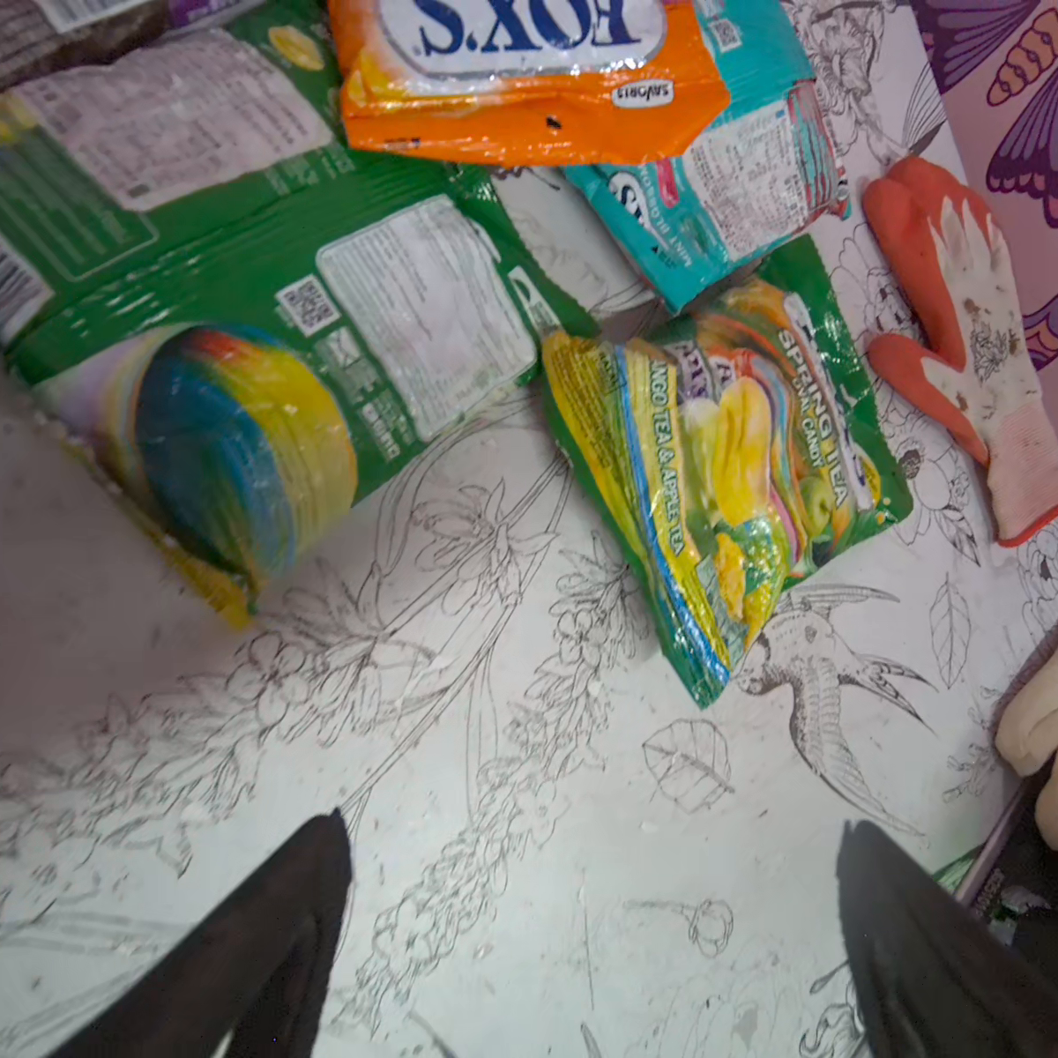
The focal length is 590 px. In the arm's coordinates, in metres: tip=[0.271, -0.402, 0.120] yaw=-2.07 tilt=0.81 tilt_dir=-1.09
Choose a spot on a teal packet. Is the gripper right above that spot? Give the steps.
Teal packet: at (703, 211)
Where the gripper would land: (407, 747)
Offset right in the picture ≈ 0.102 m
Offset up in the picture ≈ 0.193 m
Picture right, in the arm's axes = (cos(yaw), sin(yaw)) = (cos(-2.07), sin(-2.07)) = (-0.479, -0.878)
Picture up, in the arm's axes = (-sin(yaw), cos(yaw)) = (0.878, -0.479)
Move = offset right × picture right + offset up × picture up = 0.102 × (-0.479, -0.878) + 0.193 × (0.878, -0.479) = (0.121, -0.182) m
Goal = tip + move = (0.271, -0.402) + (0.121, -0.182) = (0.392, -0.584) m
Distance to move = √(0.121² + (-0.182)²) = 0.219 m
Lined up (within 0.02 m)? 0.219 ≥ 0.02, so no
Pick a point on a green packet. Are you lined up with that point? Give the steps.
Green packet: at (256, 299)
Where the gripper would land: (407, 747)
Offset right in the picture ≈ -0.052 m
Offset up in the picture ≈ 0.110 m
Picture right, in the arm's axes = (cos(yaw), sin(yaw)) = (cos(-2.07), sin(-2.07)) = (-0.479, -0.878)
Picture up, in the arm's axes = (-sin(yaw), cos(yaw)) = (0.878, -0.479)
Move = offset right × picture right + offset up × picture up = -0.052 × (-0.479, -0.878) + 0.110 × (0.878, -0.479) = (0.121, -0.007) m
Goal = tip + move = (0.271, -0.402) + (0.121, -0.007) = (0.392, -0.409) m
Distance to move = √(0.121² + (-0.007)²) = 0.121 m
Lined up (within 0.02 m)? 0.121 ≥ 0.02, so no
